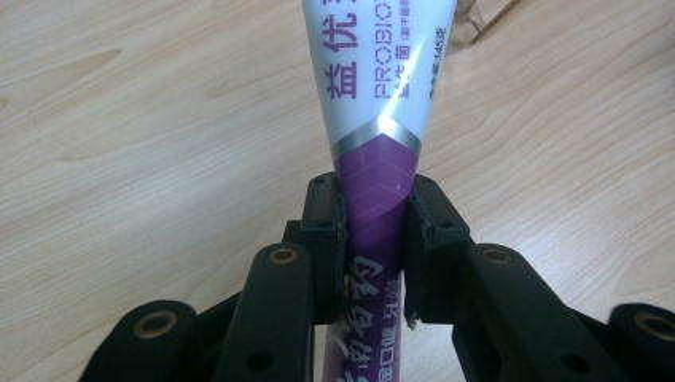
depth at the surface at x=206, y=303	0.19 meters
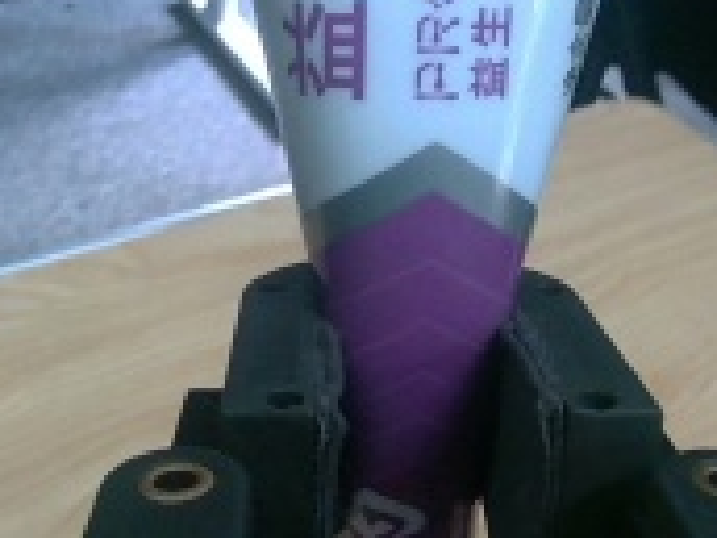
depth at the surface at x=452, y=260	0.09 meters
